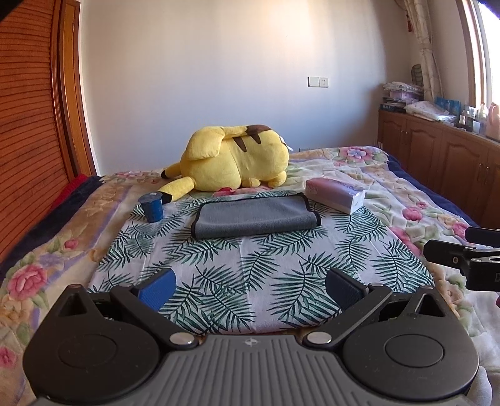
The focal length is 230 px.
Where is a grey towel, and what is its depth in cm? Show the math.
Location: (253, 217)
Edge pixels: (192, 223), (311, 211)
Apparent size = sqrt((311 - 192)**2 + (223 - 211)**2) = 120 px
Real size ~ 28.3 cm
Depth = focal length * real size / apparent size = 230 * 28.3 / 120 = 54.2 cm
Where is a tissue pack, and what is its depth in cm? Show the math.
Location: (336, 195)
Edge pixels: (329, 207), (339, 181)
Apparent size = sqrt((339 - 329)**2 + (207 - 181)**2) = 28 px
Real size ~ 7.4 cm
Depth = focal length * real size / apparent size = 230 * 7.4 / 28 = 60.8 cm
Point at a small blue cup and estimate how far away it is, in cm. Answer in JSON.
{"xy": [152, 206], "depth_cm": 55.6}
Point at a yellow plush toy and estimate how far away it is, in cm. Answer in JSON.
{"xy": [234, 157], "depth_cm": 75.8}
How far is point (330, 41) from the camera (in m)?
1.36
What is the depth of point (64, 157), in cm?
68.3
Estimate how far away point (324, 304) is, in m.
0.32
